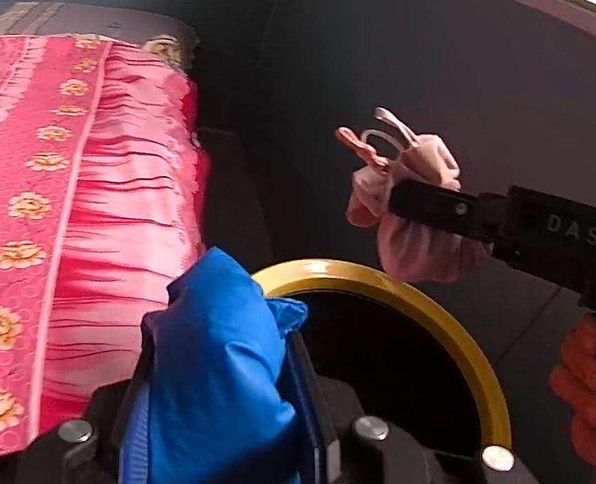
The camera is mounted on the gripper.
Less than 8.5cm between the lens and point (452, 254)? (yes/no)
No
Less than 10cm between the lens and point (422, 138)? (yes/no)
No
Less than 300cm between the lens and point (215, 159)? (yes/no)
Yes
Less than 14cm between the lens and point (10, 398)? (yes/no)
No
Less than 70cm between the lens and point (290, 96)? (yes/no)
No
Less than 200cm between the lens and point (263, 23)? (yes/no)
Yes
